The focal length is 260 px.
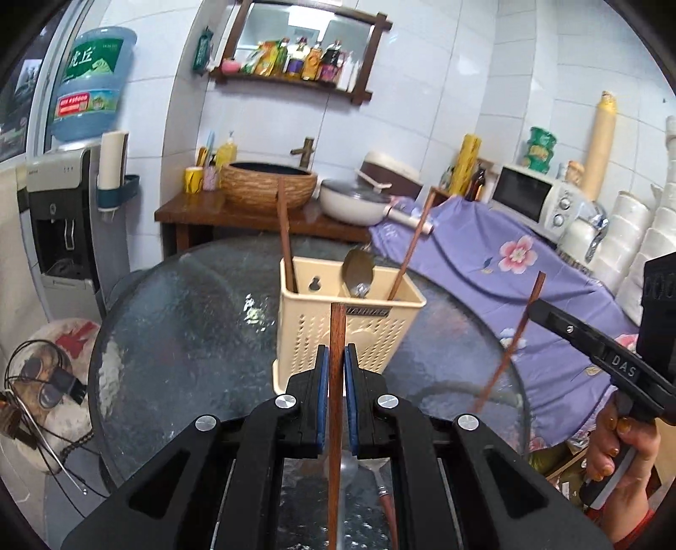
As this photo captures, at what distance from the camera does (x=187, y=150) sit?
875 mm

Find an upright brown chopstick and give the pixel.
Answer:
(337,423)

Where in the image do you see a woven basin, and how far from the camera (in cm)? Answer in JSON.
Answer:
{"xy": [268, 186], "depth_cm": 79.5}

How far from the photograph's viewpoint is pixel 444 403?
33.4 centimetres

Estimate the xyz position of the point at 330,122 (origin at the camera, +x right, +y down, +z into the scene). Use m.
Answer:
(-0.034, -0.778, 1.079)

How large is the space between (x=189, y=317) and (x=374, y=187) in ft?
2.850

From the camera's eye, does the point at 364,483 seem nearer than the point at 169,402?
Yes

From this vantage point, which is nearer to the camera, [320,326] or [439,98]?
[320,326]

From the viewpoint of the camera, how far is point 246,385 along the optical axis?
11.58 inches

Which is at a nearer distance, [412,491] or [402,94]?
[412,491]

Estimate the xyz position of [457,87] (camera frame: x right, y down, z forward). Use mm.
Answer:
(683, -1122, 1043)

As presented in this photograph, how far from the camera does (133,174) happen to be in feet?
2.135

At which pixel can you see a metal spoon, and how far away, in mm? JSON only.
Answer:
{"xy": [358, 271], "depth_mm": 284}

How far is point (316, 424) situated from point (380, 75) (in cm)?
143.2

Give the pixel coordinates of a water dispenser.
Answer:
(64, 220)

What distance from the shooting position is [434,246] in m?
0.917

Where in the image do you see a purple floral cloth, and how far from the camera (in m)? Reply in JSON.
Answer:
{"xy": [499, 262], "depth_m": 0.843}

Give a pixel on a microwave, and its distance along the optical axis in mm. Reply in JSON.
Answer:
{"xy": [532, 199], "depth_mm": 811}

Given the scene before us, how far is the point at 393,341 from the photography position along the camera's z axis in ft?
0.895

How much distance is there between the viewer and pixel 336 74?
0.866 meters

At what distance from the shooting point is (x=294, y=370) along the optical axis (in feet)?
0.891

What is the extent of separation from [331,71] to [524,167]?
0.936 m

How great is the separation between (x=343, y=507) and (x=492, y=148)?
1568 millimetres
